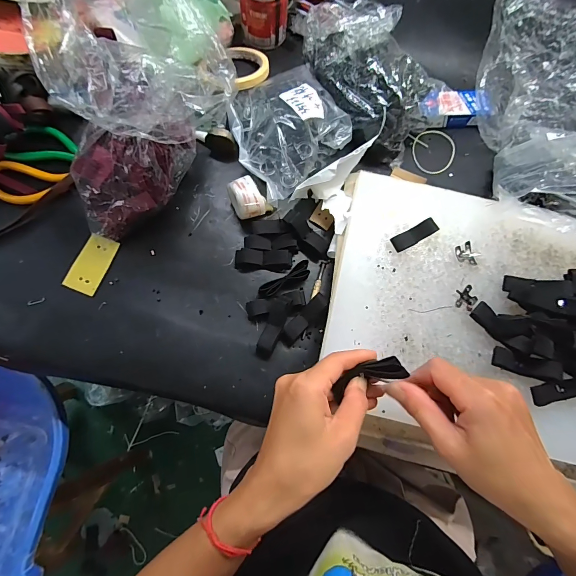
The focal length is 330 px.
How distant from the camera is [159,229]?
0.39 m

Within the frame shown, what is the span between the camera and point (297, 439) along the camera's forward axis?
22.0 centimetres

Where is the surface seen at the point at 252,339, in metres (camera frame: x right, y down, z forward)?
(-0.040, 0.057, 0.365)

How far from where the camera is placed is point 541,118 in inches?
18.19

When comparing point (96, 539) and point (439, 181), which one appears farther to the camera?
point (96, 539)

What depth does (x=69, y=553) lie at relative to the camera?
85.6 centimetres

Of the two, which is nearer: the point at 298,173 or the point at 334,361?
the point at 334,361

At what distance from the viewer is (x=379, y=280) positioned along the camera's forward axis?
0.34 metres

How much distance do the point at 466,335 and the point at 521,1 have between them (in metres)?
0.45

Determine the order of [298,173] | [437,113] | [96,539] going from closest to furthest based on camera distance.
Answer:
[298,173]
[437,113]
[96,539]

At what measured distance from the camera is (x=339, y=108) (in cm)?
41.0

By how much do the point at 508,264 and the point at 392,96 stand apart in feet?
0.77

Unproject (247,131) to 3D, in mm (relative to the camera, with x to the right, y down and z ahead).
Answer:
(-51, -194, 400)

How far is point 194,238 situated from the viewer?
391 millimetres

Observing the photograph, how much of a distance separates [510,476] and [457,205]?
28.0 cm

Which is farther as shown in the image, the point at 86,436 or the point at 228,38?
the point at 86,436

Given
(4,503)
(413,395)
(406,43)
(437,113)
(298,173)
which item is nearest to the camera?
(413,395)

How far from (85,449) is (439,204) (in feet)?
3.52

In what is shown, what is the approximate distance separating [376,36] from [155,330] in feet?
1.49

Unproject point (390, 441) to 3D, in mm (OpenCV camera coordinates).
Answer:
(103, 154, 329)

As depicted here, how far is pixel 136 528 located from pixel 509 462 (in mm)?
1057

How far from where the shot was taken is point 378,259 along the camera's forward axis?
35.0cm

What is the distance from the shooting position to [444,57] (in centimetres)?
48.1
